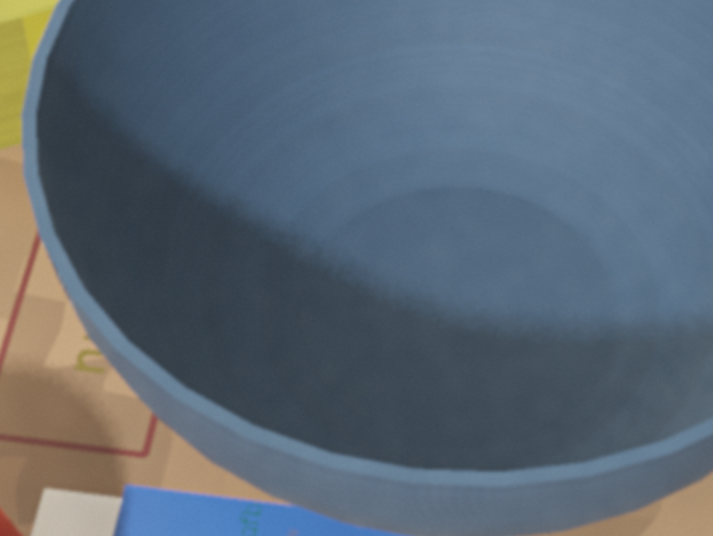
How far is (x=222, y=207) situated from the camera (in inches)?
20.34

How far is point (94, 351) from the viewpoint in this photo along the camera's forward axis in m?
0.511

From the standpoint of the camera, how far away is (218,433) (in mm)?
408

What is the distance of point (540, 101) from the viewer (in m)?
0.537

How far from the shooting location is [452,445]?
0.489 metres

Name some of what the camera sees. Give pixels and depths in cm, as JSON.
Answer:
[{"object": "bowl", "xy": [466, 167], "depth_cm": 53.7}]

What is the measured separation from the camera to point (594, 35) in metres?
0.530

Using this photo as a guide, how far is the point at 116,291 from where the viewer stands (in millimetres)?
473

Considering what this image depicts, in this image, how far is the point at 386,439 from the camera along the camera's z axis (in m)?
0.489
